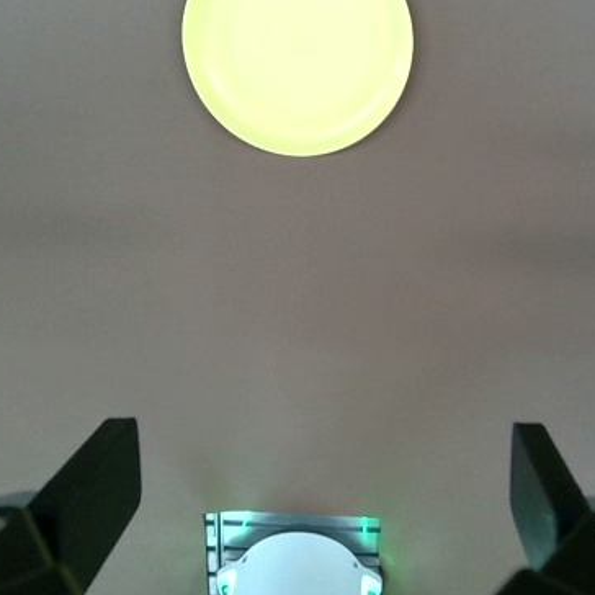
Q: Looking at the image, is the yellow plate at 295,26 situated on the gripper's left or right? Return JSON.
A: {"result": "left"}
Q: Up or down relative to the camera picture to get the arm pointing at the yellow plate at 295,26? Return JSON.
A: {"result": "up"}
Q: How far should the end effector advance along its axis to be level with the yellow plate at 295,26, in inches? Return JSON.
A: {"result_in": 14.7}
